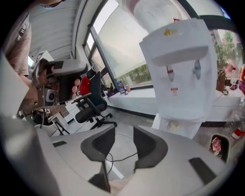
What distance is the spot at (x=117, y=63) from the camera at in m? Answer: 1.174 m.
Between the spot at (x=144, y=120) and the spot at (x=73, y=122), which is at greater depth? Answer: The spot at (x=73, y=122).
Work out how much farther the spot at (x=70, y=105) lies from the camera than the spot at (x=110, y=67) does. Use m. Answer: 0.433 m.
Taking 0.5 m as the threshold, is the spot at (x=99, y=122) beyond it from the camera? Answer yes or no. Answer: Yes.
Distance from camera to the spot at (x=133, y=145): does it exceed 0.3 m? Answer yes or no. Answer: Yes.
